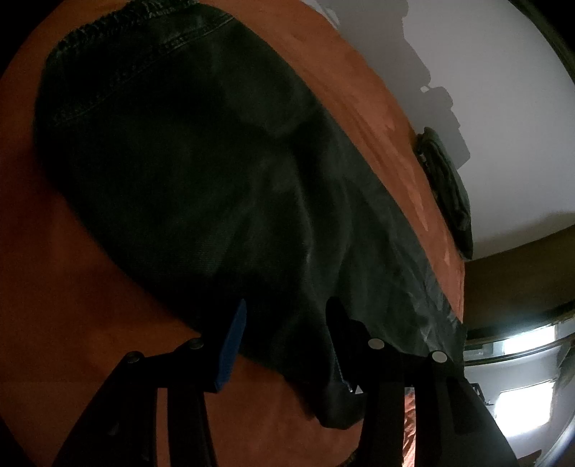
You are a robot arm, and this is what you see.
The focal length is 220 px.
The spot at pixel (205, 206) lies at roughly 13 cm from the camera.
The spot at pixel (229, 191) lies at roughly 15 cm from the camera.
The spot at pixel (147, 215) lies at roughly 11 cm from the camera.
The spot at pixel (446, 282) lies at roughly 56 cm from the camera.
